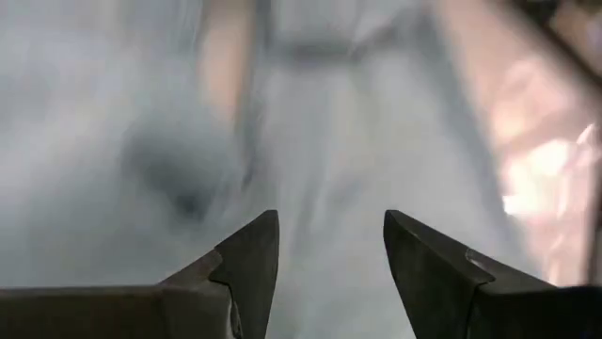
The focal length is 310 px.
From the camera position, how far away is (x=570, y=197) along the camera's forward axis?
0.373 m

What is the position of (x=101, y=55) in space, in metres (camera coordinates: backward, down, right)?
(-0.212, -0.083, -0.143)

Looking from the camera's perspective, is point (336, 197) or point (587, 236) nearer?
point (336, 197)

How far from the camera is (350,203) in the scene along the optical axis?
0.247 m

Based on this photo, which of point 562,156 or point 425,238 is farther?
point 562,156

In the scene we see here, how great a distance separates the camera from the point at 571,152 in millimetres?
409

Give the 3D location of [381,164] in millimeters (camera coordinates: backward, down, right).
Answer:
(-271, -7, 69)

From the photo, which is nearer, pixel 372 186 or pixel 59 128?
pixel 59 128

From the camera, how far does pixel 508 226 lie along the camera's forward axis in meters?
0.311

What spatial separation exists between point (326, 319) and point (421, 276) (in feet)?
0.495

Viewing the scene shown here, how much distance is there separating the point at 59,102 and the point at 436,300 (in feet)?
0.771

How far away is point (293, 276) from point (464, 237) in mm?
172

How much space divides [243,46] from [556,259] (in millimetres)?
385

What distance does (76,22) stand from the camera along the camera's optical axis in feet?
0.699

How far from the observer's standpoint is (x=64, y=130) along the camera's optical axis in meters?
0.188

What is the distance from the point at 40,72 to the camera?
0.634 ft

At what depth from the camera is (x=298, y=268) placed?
213mm

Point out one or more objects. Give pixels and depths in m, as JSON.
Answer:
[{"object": "hip", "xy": [328, 221], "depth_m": 0.234}]
